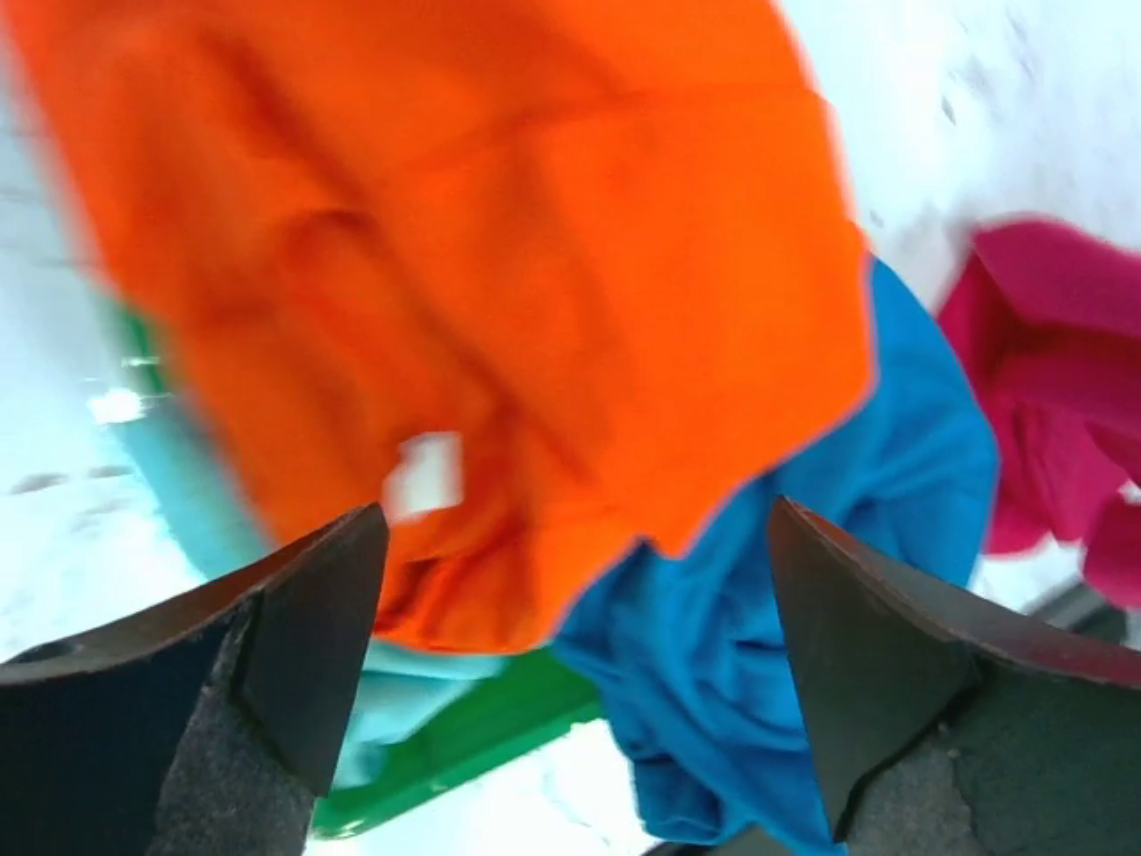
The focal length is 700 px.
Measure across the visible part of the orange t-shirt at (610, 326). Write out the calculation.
Actual size ≈ 18.9 cm
Edges: (155, 326), (869, 326)
Apparent size = 869 - 155 = 714 px
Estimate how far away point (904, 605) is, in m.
0.09
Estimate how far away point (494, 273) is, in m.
0.16
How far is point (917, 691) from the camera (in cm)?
8.2
